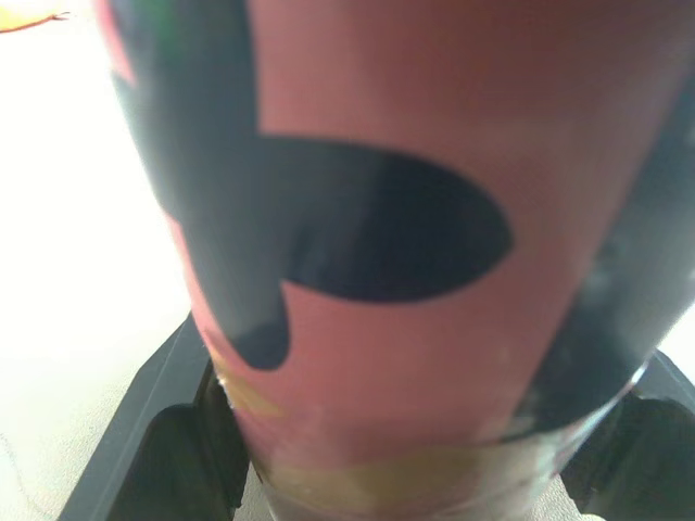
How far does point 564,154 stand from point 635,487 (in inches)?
2.11

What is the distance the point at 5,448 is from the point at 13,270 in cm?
6.9

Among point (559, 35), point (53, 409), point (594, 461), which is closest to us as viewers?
point (559, 35)

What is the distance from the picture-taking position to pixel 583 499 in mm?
68

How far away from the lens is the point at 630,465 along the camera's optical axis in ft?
0.201

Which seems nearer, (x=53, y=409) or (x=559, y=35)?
(x=559, y=35)

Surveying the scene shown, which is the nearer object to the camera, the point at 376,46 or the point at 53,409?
the point at 376,46

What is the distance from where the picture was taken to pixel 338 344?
5.0 centimetres

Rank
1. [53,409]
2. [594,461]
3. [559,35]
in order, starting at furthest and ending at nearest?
1. [53,409]
2. [594,461]
3. [559,35]

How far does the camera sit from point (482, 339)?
4.8 cm

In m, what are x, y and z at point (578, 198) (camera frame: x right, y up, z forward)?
(0.021, 0.006, 0.040)

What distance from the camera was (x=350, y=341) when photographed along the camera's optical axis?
50 millimetres

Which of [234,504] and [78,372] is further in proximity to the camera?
[78,372]

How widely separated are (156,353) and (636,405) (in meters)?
0.071

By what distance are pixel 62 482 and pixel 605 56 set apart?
112 mm

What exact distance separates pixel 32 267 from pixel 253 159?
0.137 m

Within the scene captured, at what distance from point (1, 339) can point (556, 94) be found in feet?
0.461

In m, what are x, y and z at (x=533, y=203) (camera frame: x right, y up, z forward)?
(0.017, 0.005, 0.040)

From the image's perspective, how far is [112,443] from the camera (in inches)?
2.20

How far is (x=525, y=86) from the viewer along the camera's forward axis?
3.5cm

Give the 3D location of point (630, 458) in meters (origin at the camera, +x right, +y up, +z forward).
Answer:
(0.041, -0.029, 0.061)

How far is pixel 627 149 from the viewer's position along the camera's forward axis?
0.125 feet

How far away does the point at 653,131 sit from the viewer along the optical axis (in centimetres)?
3.8
